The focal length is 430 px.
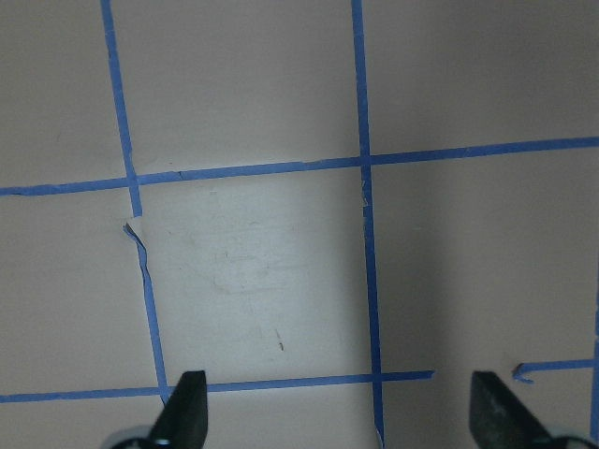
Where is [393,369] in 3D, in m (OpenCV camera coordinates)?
(0.100, 0.162, 0.483)

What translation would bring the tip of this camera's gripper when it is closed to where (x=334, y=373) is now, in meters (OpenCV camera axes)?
(0.023, 0.110, 0.326)

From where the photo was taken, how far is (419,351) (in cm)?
47.9

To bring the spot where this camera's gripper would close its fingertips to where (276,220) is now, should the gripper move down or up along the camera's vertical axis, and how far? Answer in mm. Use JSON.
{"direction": "up", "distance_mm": 62}

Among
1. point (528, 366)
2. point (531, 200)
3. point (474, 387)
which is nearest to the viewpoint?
point (474, 387)

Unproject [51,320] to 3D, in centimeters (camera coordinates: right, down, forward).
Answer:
(-28.2, 10.8, 48.2)

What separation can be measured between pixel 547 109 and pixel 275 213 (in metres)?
0.29

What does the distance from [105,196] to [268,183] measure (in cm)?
17.2

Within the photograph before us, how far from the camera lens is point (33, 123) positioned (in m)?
0.44

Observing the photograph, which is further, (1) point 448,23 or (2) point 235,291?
(2) point 235,291

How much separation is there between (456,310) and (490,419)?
358 millimetres

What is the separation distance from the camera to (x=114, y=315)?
1.572 feet

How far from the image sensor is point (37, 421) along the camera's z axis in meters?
0.51

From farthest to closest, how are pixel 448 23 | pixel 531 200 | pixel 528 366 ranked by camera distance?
pixel 528 366 > pixel 531 200 > pixel 448 23

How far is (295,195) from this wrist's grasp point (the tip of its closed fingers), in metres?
0.30

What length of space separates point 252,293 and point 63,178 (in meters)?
0.23

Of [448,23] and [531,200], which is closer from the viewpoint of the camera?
[448,23]

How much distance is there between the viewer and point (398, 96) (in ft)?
1.41

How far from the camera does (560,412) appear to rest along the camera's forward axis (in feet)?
1.60

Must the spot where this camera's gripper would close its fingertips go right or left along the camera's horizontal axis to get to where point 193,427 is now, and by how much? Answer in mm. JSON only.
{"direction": "left", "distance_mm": 45}

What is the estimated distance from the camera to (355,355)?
481 mm

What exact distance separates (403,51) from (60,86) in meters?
0.34

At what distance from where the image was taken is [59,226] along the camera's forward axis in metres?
0.46

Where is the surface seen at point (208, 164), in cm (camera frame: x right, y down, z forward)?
(-9.8, -6.1, 44.6)

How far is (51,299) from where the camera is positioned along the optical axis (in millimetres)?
478

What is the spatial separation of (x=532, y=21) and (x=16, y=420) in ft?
2.33

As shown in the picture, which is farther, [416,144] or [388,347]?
[388,347]
